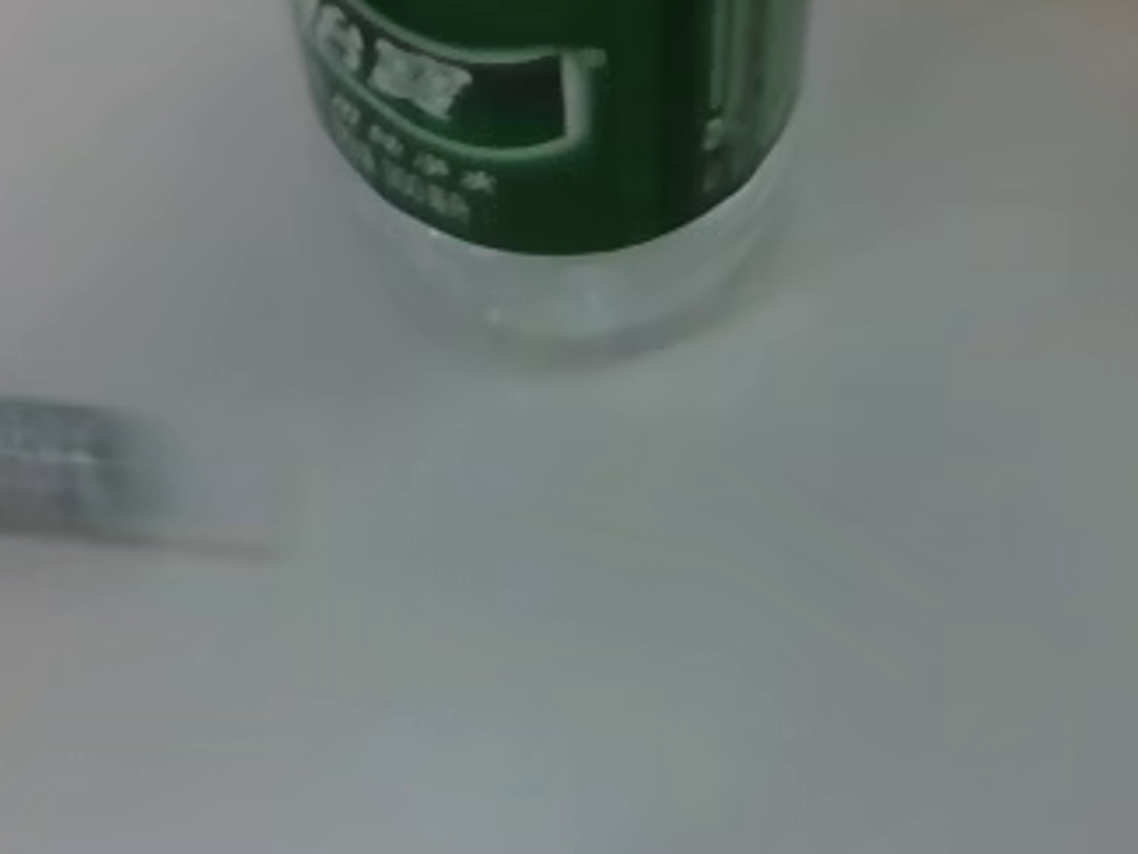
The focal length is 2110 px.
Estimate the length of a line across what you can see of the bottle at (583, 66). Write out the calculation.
Actual size ≈ 5.4 cm
Endpoints: (306, 66), (800, 66)
Apparent size = 800 − 306 = 494 px
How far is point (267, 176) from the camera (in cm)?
27.6
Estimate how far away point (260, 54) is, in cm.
28.2
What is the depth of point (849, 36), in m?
0.288
